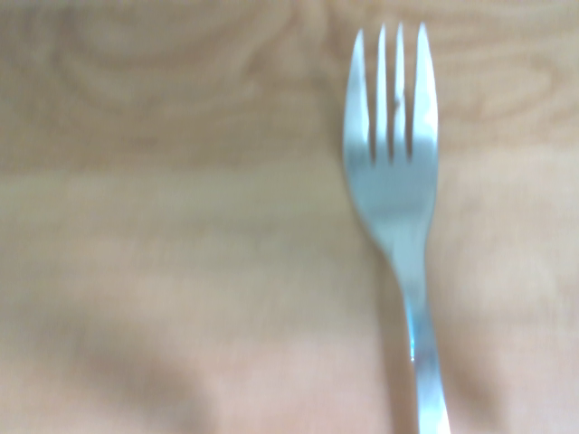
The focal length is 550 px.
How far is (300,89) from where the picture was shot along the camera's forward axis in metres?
0.165

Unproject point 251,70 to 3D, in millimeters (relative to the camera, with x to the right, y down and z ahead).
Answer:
(-12, -42, 165)

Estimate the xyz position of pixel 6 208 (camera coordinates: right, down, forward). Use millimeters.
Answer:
(-82, -1, 160)

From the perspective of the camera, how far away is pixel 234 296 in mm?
160

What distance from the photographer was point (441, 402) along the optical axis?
15.9 cm

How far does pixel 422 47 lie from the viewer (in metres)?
0.167

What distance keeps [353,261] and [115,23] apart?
0.101m

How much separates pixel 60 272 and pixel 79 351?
0.076 ft

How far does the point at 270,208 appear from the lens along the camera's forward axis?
0.162 metres

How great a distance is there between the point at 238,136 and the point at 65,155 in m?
0.051

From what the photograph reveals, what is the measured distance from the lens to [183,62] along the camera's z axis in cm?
16.5

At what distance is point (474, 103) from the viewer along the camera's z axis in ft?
0.545

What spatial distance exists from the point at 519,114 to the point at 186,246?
107mm

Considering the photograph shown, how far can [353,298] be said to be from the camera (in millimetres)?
161

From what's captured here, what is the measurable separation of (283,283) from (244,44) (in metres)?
0.073

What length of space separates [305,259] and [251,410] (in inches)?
1.79

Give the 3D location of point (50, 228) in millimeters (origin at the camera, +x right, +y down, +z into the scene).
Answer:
(-70, 5, 160)

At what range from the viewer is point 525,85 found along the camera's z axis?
16.7cm
